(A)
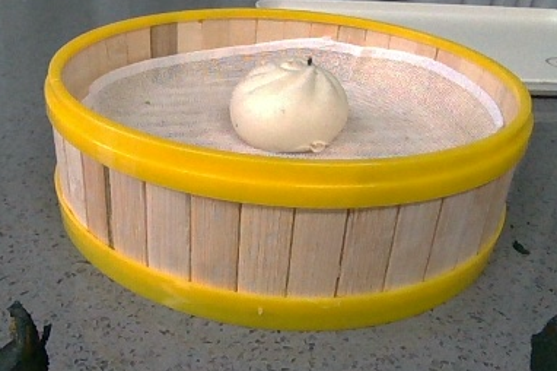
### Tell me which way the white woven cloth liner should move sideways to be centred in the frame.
Right.

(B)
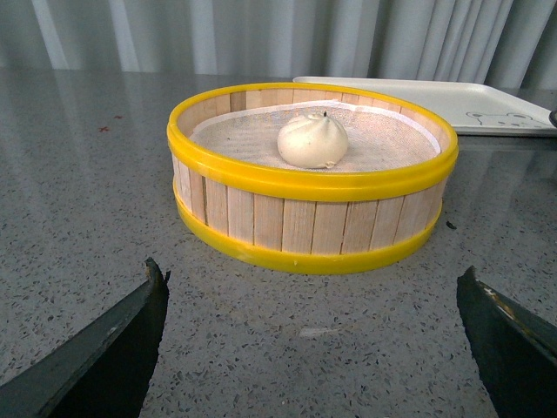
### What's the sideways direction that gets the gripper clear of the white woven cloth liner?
Left.

